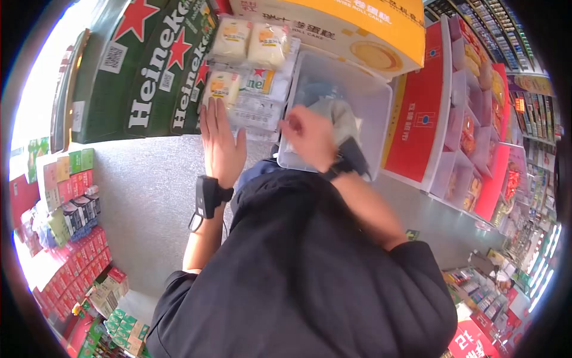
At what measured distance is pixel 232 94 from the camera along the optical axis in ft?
1.104

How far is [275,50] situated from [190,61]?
16.0cm

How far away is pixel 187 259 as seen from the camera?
0.322 m

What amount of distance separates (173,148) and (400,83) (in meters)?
2.127

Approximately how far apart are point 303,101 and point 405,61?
13.11 inches

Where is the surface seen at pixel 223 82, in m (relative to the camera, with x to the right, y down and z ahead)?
(-0.135, -0.202, 0.318)

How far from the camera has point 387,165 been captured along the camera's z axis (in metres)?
1.323

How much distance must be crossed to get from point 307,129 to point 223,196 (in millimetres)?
193

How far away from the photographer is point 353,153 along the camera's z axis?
302mm

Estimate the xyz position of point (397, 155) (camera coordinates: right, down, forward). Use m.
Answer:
(0.854, -0.206, 1.257)

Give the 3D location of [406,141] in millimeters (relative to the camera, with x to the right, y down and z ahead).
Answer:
(899, -308, 1173)

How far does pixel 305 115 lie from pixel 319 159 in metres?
0.085

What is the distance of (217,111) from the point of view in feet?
1.010

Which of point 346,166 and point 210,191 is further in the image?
point 346,166

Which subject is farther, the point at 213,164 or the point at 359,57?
the point at 359,57

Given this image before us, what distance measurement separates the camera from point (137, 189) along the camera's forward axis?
4.664 ft

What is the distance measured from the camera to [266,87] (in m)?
0.359

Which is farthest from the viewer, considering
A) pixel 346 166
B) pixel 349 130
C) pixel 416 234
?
pixel 416 234

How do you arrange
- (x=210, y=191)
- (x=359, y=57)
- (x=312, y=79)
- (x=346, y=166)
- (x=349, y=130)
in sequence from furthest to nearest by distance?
(x=312, y=79) > (x=349, y=130) > (x=359, y=57) > (x=346, y=166) > (x=210, y=191)

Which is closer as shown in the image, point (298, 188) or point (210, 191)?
point (210, 191)

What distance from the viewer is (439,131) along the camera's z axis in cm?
82.8

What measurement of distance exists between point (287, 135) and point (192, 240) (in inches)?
11.38

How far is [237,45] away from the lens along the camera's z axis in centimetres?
27.3
